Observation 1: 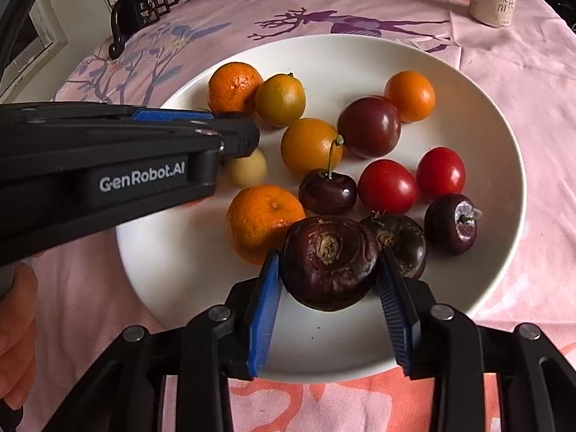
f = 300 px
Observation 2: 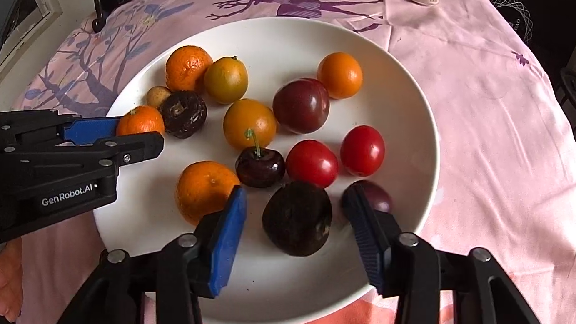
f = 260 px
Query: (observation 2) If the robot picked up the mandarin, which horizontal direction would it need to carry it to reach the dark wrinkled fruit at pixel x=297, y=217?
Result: Right.
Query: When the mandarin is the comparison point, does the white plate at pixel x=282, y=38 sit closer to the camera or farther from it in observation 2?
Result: Farther.
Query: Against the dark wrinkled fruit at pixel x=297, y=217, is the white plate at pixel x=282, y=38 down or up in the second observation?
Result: Up.
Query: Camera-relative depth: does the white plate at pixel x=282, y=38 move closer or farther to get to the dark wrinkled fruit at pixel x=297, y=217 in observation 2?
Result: Closer.
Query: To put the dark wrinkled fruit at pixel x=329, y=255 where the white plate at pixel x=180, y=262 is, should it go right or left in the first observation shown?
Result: Left.
